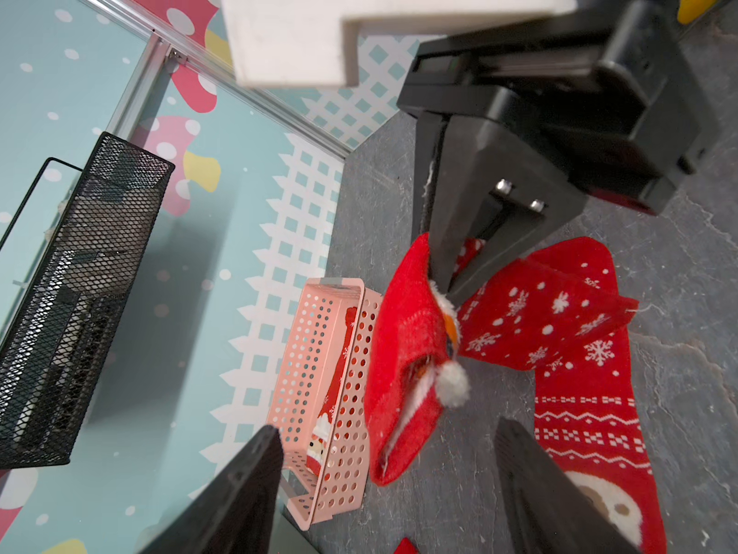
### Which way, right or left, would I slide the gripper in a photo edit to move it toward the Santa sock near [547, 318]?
right

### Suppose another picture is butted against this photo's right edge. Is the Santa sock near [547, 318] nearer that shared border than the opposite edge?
yes

